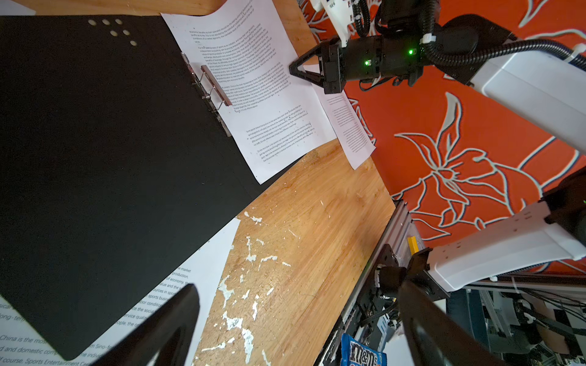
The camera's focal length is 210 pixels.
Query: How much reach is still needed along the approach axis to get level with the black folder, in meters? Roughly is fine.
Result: 0.16 m.
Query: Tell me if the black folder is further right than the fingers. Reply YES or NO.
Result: NO.
